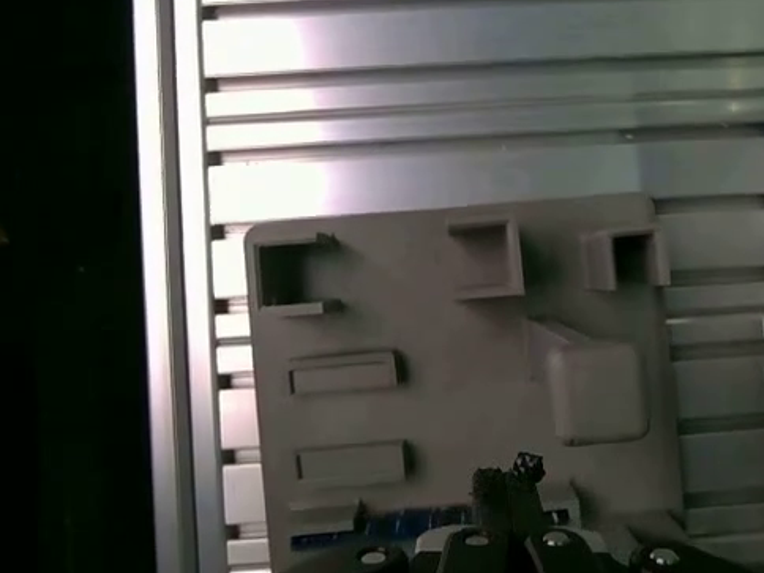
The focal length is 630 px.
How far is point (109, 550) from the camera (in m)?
1.086
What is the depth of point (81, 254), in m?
1.113
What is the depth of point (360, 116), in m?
0.336
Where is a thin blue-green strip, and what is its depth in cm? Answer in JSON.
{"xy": [414, 521], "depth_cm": 31.3}
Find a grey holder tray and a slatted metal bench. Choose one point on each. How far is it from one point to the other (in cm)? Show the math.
Grey holder tray: at (438, 338), depth ≈ 32.6 cm
Slatted metal bench: at (483, 70), depth ≈ 33.8 cm
Offset across the image ≈ 14.5 cm
Depth offset = 33.8 − 32.6 = 1.2 cm
Total distance = √(offset across the image² + depth offset²) = √(14.5² + 1.2²) = 14.5 cm
